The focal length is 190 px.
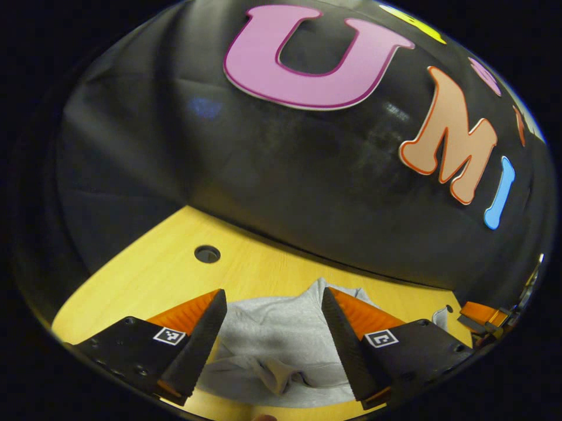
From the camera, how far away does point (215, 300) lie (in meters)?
0.12

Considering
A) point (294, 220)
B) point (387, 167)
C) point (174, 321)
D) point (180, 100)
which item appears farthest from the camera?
point (294, 220)

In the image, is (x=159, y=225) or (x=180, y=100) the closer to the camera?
(x=180, y=100)

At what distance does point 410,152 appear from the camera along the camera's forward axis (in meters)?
0.28

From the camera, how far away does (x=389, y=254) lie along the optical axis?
1.308 feet

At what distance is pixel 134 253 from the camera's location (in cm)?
25.3

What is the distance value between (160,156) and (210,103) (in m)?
0.16

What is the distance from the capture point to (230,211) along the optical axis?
15.42 inches

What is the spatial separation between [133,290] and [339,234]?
40.9cm

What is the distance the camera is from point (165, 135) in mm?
283

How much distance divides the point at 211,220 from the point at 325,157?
0.30 meters

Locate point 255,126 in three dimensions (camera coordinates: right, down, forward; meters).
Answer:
(-0.042, -0.158, 0.279)

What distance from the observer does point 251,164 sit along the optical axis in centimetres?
32.0

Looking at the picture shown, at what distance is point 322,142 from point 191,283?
0.34 m

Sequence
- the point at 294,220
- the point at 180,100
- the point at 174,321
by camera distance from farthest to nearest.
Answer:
1. the point at 294,220
2. the point at 180,100
3. the point at 174,321

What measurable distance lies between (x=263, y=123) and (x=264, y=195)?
151 mm

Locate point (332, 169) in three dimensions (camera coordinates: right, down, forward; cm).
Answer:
(9.1, -8.2, 31.6)

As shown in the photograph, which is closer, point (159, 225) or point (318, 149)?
point (318, 149)

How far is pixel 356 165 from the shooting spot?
30.8 centimetres

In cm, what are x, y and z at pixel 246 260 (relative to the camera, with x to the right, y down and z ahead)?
(-6.9, 11.3, 35.7)

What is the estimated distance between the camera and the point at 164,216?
391mm

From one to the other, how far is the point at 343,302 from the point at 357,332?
1.48 inches
